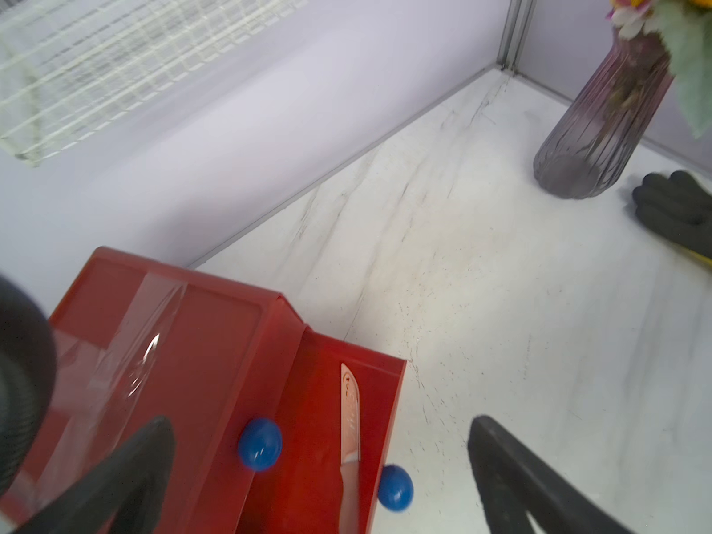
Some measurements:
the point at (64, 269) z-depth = 40.0 cm.
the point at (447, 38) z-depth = 54.1 cm.
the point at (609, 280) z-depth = 41.3 cm.
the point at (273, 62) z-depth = 39.5 cm.
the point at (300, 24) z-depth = 38.5 cm.
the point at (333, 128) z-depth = 52.3 cm.
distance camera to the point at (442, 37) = 53.4 cm.
